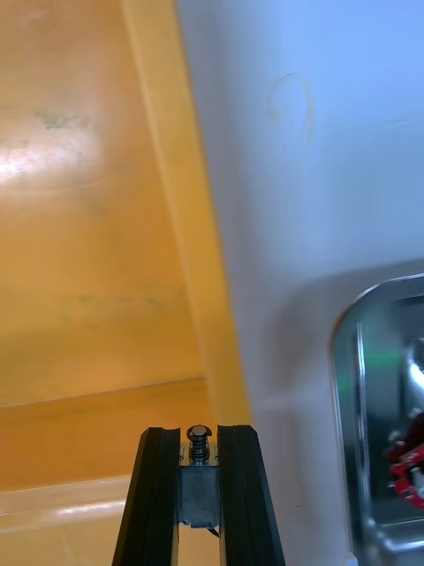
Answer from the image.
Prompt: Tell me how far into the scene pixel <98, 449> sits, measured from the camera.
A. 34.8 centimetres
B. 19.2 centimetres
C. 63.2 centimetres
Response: B

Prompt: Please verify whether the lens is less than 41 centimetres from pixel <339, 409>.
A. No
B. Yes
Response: B

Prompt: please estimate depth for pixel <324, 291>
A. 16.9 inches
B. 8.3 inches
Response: B

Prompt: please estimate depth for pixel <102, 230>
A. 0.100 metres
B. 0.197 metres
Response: B

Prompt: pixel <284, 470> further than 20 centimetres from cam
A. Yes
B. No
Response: A

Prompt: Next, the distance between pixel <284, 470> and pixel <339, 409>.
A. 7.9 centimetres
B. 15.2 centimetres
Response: A

